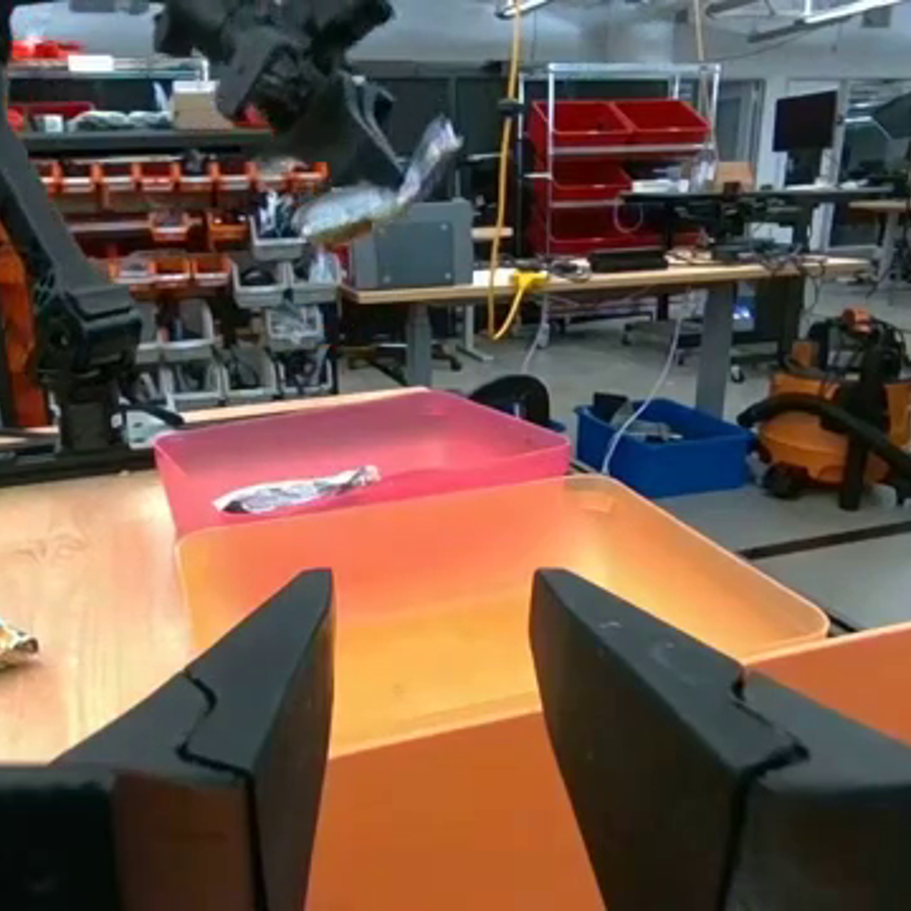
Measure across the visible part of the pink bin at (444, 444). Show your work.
Physical size: about 26.7 cm
Edges: (165, 485), (535, 426)
Size in pixels = sqrt((535 - 165)^2 + (485 - 426)^2) = 375 px
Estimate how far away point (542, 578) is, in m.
0.105
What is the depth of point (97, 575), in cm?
54.5
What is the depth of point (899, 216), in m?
4.903
